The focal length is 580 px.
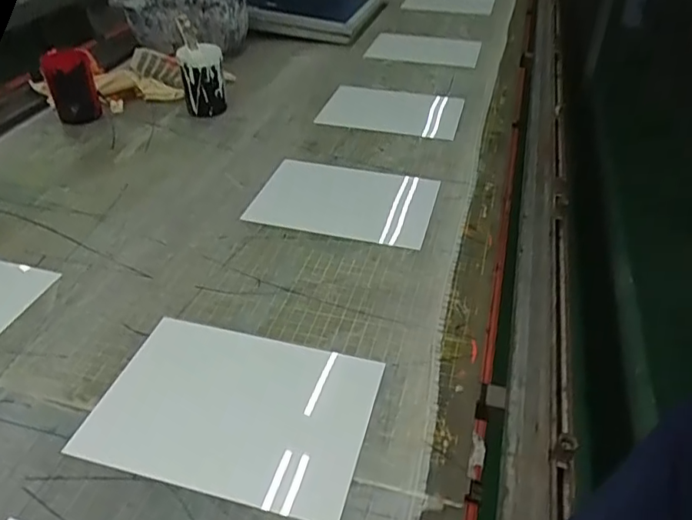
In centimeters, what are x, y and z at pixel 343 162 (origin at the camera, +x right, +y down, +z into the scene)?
(-0.6, -20.8, 122.9)

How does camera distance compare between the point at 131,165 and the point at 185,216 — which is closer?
the point at 185,216

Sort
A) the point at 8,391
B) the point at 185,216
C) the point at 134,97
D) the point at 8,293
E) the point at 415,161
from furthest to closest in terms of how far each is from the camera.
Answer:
the point at 134,97, the point at 415,161, the point at 185,216, the point at 8,293, the point at 8,391

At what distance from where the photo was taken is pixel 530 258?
3.153 feet

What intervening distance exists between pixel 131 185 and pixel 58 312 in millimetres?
350

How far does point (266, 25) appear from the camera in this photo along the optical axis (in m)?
1.509

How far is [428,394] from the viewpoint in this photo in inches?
30.49

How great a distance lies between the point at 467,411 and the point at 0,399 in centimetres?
61.7

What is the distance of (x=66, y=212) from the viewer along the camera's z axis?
3.525 feet

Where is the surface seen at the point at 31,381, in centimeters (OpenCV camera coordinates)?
(-42.5, 16.4, 77.8)

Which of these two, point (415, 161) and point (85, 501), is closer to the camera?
point (85, 501)

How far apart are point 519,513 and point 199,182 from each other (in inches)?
31.43

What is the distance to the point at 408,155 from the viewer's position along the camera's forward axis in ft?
3.853

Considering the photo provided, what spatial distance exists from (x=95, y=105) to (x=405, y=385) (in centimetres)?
100.8

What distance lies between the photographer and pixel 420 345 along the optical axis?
0.839 metres

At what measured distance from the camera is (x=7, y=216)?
1057 millimetres

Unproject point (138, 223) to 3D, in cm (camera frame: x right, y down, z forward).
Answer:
(-37.4, -6.6, 103.5)

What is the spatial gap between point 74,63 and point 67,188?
0.997 feet

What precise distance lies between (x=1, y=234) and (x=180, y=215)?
30.9 centimetres

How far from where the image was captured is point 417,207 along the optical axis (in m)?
1.253

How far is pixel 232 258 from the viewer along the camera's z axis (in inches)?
38.75

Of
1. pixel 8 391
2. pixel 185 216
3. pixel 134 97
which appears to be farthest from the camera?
pixel 134 97

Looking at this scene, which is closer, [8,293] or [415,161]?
[8,293]
